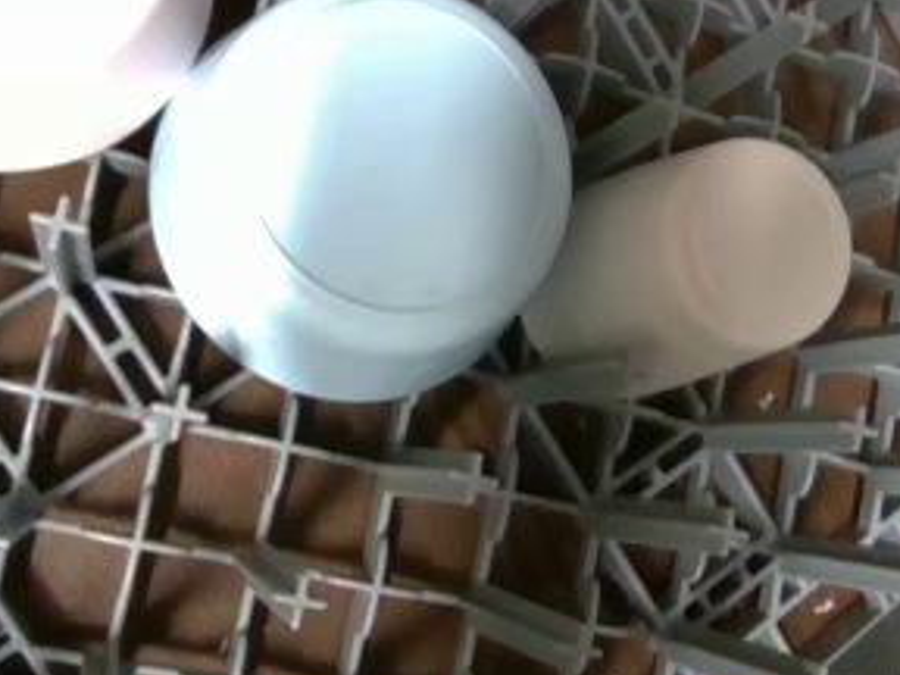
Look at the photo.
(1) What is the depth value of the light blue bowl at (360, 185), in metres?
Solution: 0.252 m, roughly.
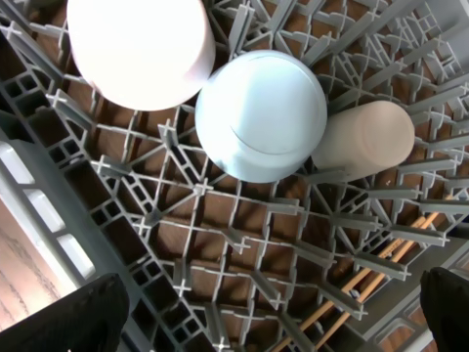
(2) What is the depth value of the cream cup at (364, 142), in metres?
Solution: 0.265 m, roughly.
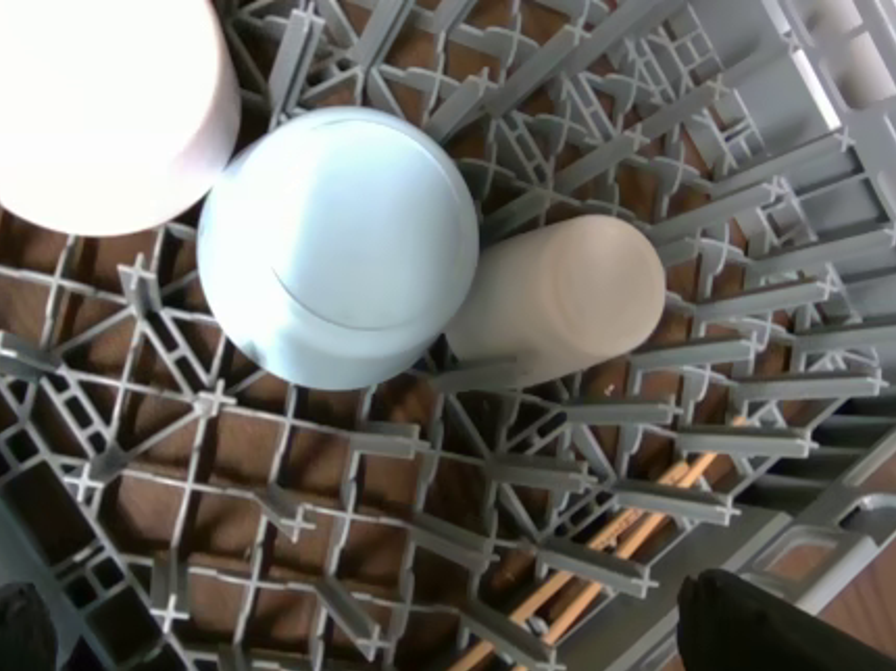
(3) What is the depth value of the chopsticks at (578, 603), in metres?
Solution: 0.348 m, roughly.
